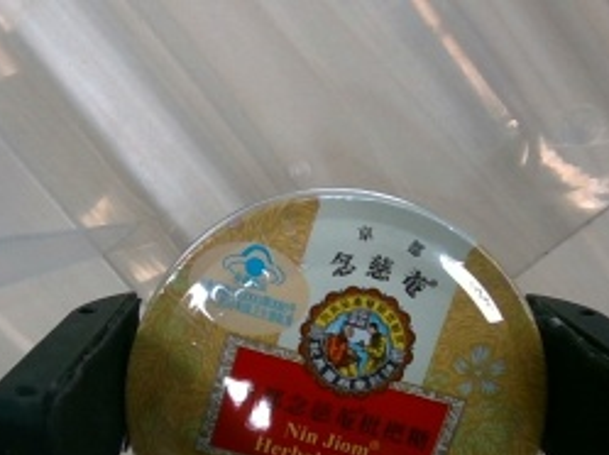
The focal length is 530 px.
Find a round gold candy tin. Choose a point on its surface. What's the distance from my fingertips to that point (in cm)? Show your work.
Where the fingertips would meet: pixel (324, 324), depth ≈ 11.2 cm
Round gold candy tin: pixel (336, 397), depth ≈ 8.3 cm
Ahead = object depth − fingertip depth = 8.3 − 11.2 = -2.9 cm
Right of the fingertips ≈ -0.1 cm
Down from the fingertips ≈ 1.0 cm
Straight-line distance = √(ahead² + right² + down²) = √((-2.9)² + (-0.1)² + 1.0²) = 3.1 cm
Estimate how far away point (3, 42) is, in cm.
16.4
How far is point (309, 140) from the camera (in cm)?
17.0
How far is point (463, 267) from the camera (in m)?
0.08
